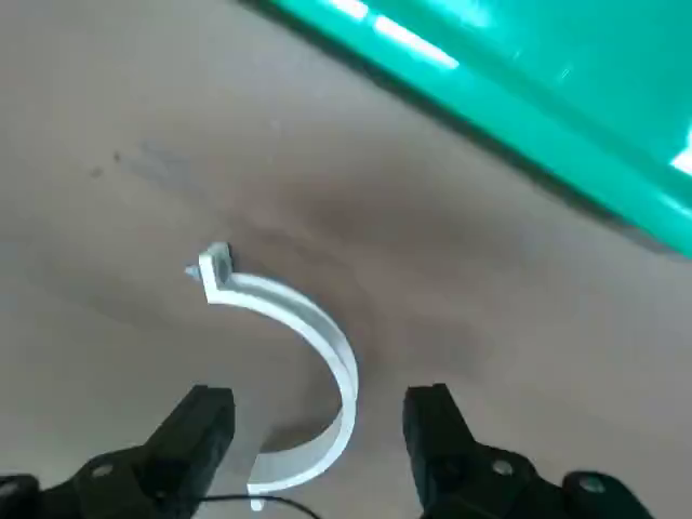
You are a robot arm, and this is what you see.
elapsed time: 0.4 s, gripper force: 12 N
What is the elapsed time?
The elapsed time is 0.4 s.
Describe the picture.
A curved white bracket with a bolt at one end lies on a dull brownish-grey surface between two black gripper fingers, with a glossy green object at the top right.
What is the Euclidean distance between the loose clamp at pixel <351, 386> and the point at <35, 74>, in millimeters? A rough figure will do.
187
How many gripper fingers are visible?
Two
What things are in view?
A curved white clamp, a shiny green object, black gripper fingers and a thin black cable
